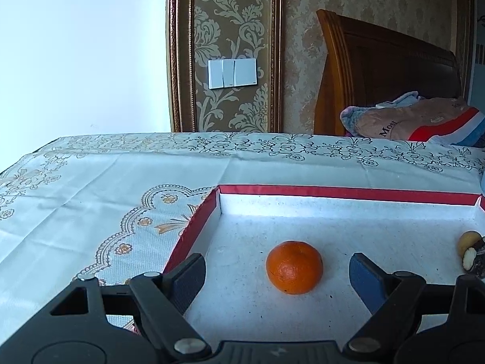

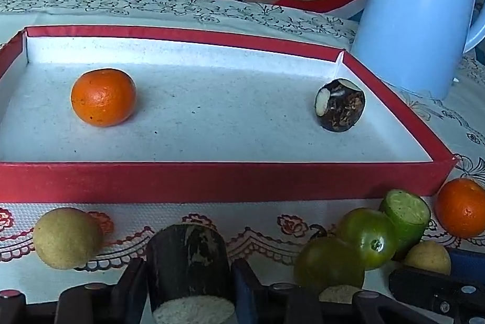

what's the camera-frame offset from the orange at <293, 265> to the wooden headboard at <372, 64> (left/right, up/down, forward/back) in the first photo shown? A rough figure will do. 430 mm to the right; 625 mm up; 1047 mm forward
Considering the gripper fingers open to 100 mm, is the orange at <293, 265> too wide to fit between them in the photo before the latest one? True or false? false
